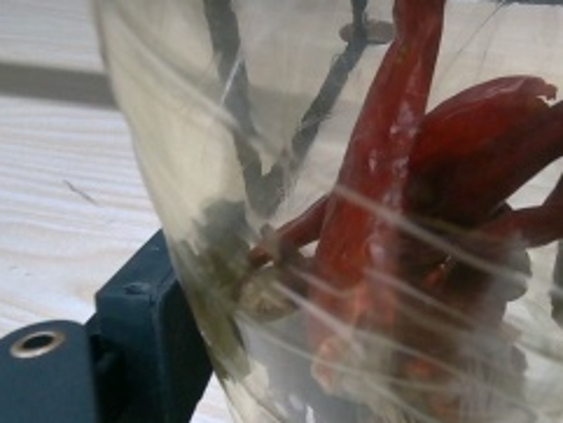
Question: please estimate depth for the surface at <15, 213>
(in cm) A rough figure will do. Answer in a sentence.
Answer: The surface at <15, 213> sits 27cm from the camera.

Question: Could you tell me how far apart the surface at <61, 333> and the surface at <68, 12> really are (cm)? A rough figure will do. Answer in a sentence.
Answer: Taking depth into account, the surface at <61, 333> and the surface at <68, 12> are 47cm apart.

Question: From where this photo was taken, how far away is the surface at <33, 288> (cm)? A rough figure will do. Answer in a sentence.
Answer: The estimated depth of the surface at <33, 288> from the camera is 23cm.

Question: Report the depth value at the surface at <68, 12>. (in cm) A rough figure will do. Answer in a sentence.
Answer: The camera is separated from the surface at <68, 12> by 48cm.

